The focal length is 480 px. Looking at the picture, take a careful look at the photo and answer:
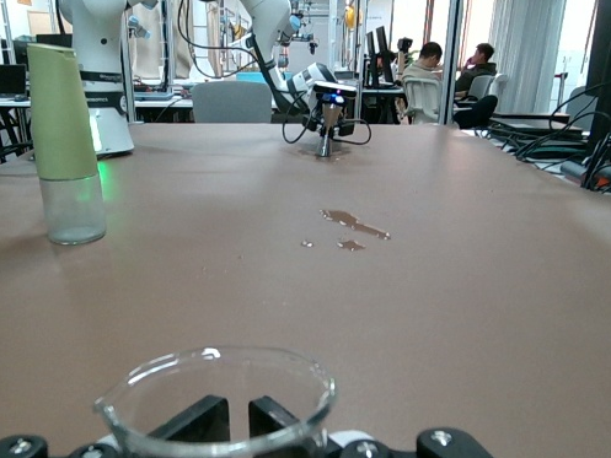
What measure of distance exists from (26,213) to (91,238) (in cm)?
19.0

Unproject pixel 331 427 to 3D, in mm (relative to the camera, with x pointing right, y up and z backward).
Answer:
(16, -125, -300)

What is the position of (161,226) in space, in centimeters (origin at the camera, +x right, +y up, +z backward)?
(-20.0, 0.4, -65.0)

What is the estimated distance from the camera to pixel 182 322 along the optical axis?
41.4cm

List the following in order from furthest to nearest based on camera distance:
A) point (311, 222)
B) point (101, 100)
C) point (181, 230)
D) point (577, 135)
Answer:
point (577, 135) → point (101, 100) → point (311, 222) → point (181, 230)

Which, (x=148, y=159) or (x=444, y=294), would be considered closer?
(x=444, y=294)

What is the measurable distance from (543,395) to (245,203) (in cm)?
52.4

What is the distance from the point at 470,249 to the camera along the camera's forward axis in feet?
1.97

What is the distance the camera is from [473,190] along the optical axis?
870mm

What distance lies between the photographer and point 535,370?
14.49 inches

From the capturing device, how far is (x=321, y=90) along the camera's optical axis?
1.21m

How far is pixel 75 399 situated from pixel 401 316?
0.906 ft

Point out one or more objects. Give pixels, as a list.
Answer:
- glass cup (216, 415)

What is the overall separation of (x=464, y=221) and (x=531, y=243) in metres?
0.10

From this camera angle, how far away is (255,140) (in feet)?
4.50

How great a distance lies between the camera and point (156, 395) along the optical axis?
7.94 inches

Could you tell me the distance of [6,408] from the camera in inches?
11.86

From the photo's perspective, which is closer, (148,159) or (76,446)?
(76,446)
